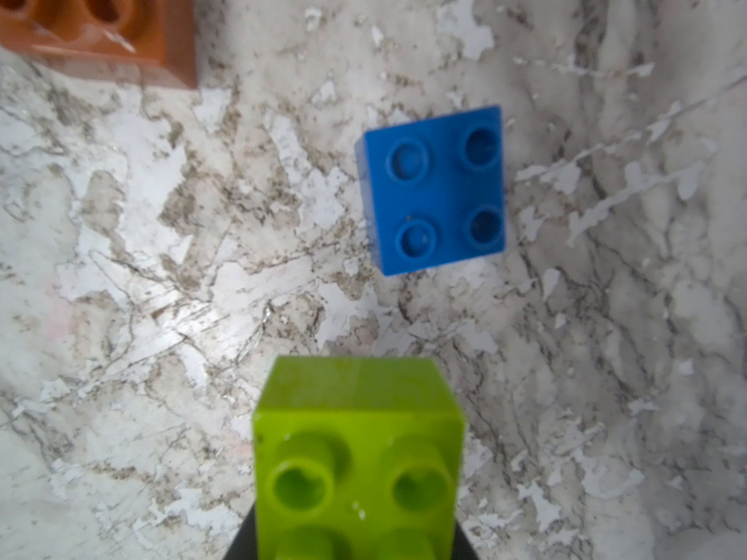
Aiming the tool tip at the blue brick @ (429, 164) without moving forward requires 2 cm right and 8 cm up.
Aiming the tool tip at the orange square plastic brick @ (141, 32) without moving forward requires 4 cm left and 10 cm up.
Measured along the approach axis, the fingertips are short of the blue brick @ (429, 164) by 2 cm.
